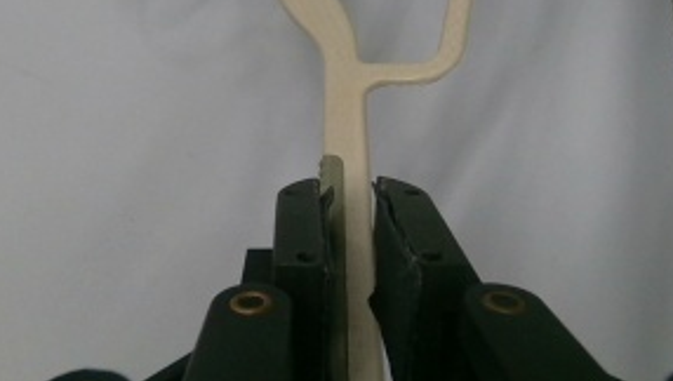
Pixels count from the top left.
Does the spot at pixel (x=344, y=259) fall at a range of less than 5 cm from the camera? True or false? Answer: False.
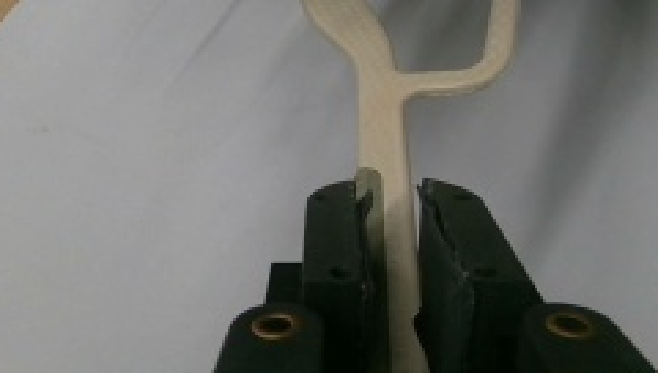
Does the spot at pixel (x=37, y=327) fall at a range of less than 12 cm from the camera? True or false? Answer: False.
